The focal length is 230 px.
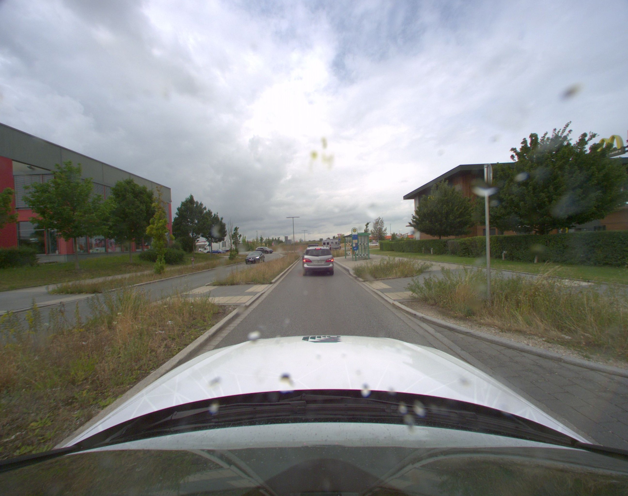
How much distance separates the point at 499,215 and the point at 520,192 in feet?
4.54

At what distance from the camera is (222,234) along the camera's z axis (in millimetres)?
43532

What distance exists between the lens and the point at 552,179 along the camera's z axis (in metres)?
10.7

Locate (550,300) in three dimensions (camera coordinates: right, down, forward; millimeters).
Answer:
(4035, 933, 4086)

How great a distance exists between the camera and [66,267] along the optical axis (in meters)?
18.6

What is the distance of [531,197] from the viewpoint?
34.6ft

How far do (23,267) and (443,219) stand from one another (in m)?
34.4

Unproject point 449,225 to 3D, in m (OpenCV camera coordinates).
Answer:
(11.49, -1.81, 20.66)

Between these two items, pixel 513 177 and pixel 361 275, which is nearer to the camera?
pixel 361 275

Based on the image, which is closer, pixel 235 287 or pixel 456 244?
pixel 235 287

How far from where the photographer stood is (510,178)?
11.7 m

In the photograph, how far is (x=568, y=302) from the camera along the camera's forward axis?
4001mm

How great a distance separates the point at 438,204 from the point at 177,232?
32.8 meters

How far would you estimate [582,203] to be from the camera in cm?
977

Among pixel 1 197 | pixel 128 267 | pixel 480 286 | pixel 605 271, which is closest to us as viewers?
pixel 480 286

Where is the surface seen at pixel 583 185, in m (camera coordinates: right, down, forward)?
(11.37, -2.58, 10.07)

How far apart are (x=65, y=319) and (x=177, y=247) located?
2964cm

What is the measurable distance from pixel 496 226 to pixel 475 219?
3.58 ft

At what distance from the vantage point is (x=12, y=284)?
12.8 meters

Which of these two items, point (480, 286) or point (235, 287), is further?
point (235, 287)

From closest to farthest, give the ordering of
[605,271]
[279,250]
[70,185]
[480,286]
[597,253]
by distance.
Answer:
[480,286], [605,271], [597,253], [70,185], [279,250]

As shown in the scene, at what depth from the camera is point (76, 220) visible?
16948 mm

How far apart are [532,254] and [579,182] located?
3596 millimetres
